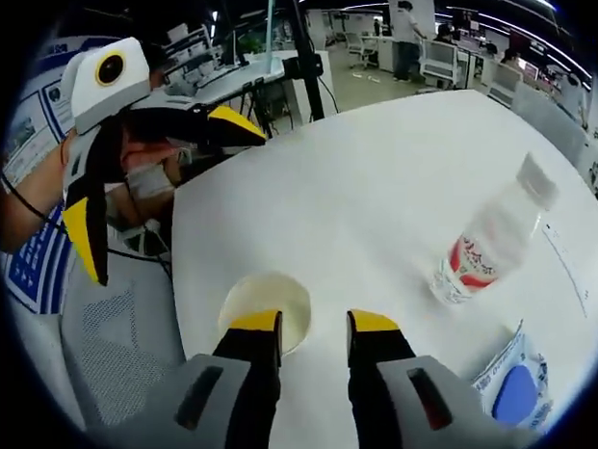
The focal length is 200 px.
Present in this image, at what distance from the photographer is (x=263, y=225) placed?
0.28m

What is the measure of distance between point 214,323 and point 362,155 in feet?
1.10

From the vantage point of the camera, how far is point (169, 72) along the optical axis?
2.53m

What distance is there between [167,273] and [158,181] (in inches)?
26.01

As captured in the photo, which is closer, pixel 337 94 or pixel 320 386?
pixel 320 386

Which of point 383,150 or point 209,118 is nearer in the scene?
point 209,118

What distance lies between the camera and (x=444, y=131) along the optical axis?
0.33m

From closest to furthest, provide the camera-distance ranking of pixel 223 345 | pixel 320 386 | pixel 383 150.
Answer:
1. pixel 223 345
2. pixel 320 386
3. pixel 383 150

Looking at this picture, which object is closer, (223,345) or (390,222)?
(223,345)

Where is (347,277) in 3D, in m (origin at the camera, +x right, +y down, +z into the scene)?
(0.052, 0.057, 0.211)

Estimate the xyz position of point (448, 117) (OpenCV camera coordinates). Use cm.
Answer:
(37.8, -27.6, 36.1)

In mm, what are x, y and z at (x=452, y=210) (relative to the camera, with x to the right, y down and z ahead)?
(210, -18, 222)

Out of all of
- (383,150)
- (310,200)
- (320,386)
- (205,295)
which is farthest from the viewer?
(383,150)

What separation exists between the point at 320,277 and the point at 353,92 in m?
2.93

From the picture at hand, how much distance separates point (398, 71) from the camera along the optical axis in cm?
234.8

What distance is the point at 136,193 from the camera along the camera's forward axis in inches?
25.38

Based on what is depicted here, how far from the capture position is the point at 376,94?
2.18m

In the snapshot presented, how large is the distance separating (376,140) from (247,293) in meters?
0.34

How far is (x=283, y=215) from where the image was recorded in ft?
0.92

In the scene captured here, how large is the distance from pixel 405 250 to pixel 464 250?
10.1 cm

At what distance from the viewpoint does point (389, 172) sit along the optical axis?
286mm

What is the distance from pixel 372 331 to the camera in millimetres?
83

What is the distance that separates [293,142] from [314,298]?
307 mm
